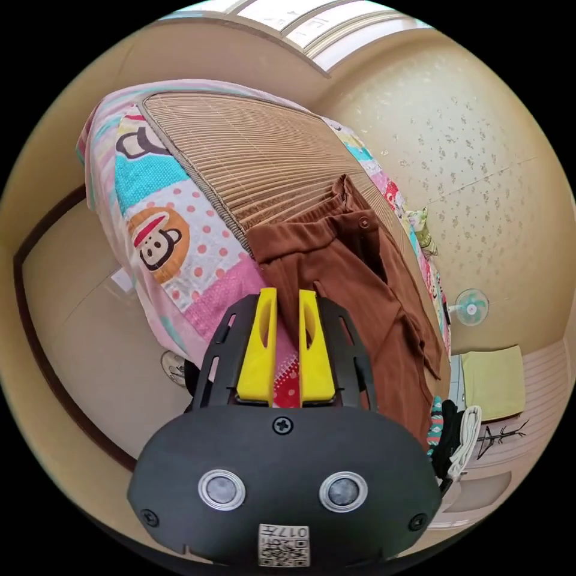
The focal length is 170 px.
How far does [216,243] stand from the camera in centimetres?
16.8

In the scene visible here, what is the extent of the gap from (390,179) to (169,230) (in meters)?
1.826

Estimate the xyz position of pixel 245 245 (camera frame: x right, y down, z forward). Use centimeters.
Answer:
(-5.4, -5.7, 19.2)

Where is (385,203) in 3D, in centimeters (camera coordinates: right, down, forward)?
(49.1, -46.7, 72.4)

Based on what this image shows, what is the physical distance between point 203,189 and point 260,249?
4.15 inches

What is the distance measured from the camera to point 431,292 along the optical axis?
1.039 m

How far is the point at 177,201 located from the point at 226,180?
0.256 ft

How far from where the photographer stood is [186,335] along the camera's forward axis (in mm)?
156

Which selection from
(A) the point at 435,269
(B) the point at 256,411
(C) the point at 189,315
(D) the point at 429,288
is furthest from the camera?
(A) the point at 435,269

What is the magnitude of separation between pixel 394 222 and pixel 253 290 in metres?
0.835

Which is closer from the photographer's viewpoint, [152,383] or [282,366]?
[282,366]

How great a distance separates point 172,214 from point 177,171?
0.071 metres

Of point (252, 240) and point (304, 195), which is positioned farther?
point (304, 195)

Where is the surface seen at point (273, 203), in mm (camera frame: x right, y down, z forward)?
(-26, -136, 234)

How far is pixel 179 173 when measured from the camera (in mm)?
151

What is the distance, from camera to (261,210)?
0.216 m

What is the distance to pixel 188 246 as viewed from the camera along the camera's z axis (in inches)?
5.90

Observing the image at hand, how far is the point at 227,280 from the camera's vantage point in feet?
0.551

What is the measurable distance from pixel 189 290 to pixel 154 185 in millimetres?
133

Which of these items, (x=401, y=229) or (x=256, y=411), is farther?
(x=401, y=229)

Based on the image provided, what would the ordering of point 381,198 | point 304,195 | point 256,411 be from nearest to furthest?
1. point 256,411
2. point 304,195
3. point 381,198

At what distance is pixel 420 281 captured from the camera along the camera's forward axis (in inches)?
31.10

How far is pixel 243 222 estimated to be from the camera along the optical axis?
19.6 cm
